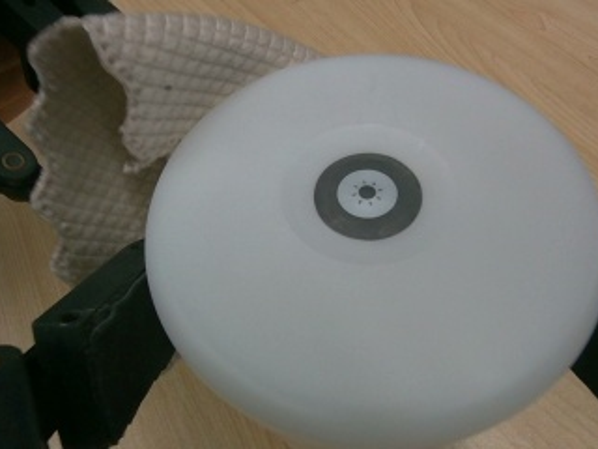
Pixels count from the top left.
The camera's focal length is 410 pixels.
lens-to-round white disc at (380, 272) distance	63 millimeters
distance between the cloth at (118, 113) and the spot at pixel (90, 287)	57 millimeters
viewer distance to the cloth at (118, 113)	109 millimeters
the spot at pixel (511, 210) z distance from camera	66 millimeters
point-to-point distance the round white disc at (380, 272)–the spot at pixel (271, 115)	38 millimeters
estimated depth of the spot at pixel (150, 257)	70 millimeters
